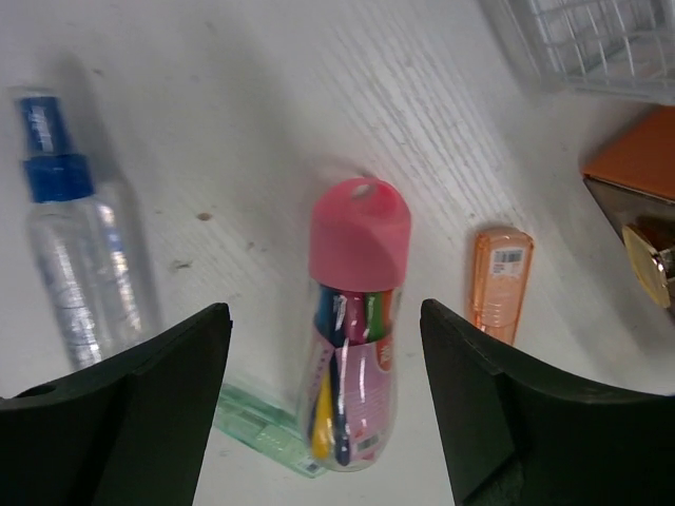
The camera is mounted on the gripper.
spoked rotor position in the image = Not in frame.
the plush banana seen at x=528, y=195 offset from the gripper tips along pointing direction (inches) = No plush banana in this image.
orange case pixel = x=501, y=283
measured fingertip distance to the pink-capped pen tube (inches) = 1.0
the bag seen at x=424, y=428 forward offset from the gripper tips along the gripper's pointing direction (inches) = Not found.
